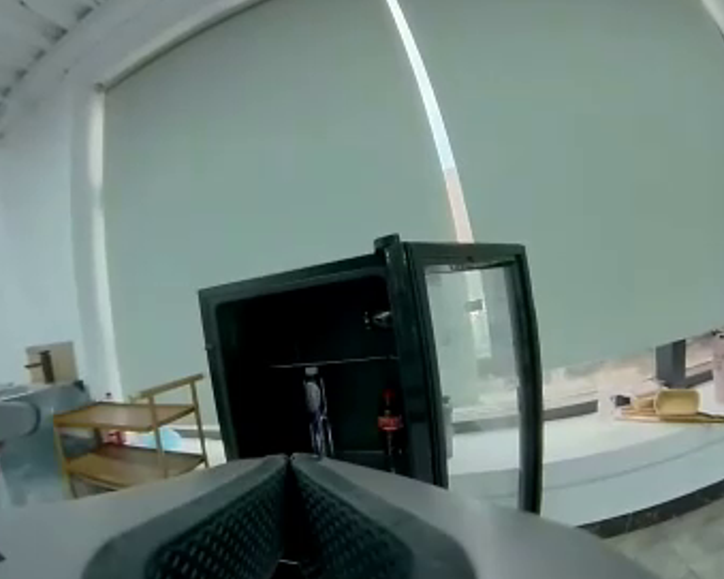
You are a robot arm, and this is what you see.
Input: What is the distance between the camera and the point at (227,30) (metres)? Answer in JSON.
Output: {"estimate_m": 1.305}
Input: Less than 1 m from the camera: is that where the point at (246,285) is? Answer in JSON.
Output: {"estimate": true}
